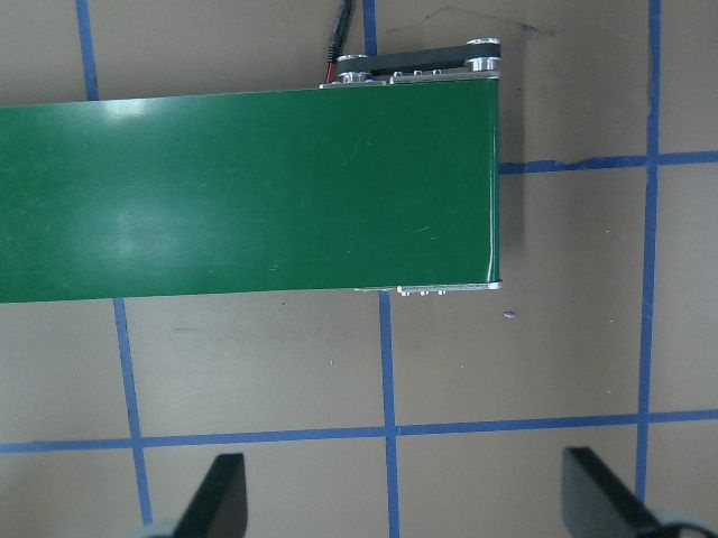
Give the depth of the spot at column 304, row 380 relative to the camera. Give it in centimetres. Approximately 48.9 cm.
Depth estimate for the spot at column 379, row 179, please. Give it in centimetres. Approximately 38.6 cm.
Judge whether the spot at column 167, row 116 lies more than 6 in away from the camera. Yes.
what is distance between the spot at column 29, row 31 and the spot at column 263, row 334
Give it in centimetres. Approximately 32.8 cm.
